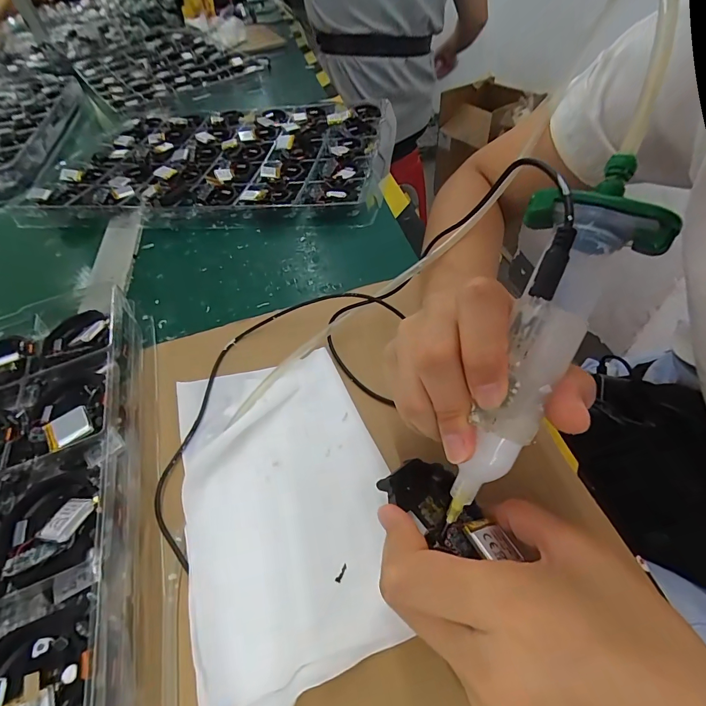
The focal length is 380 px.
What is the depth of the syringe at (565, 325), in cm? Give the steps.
Edges: (670, 211), (447, 524)
True size: about 14.6 cm
Size in the image = sqrt((670 - 447)^2 + (524 - 211)^2) = 384 px
Depth = focal length * true size / size in the image = 380 * 14.6 / 384 = 14.4 cm
